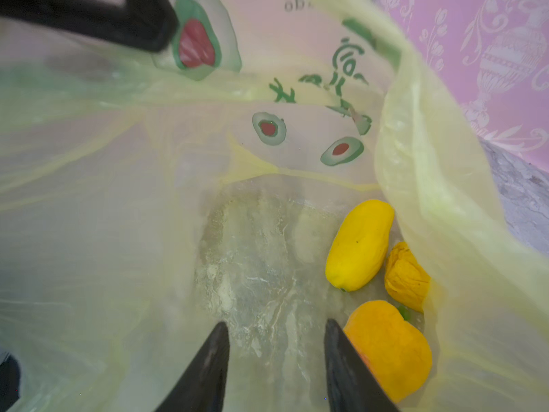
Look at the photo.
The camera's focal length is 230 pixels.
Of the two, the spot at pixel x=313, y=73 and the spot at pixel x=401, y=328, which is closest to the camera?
The spot at pixel x=313, y=73 sits closer.
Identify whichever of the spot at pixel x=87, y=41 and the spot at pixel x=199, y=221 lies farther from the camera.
Farther: the spot at pixel x=199, y=221
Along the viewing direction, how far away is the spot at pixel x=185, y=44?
About 8.5 cm.
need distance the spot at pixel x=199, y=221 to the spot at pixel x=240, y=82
My estimate is 24.6 cm.
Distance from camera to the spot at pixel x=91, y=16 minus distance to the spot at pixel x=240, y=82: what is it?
-3.0 cm.
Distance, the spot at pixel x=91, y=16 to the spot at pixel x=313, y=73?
7.5 cm or so.
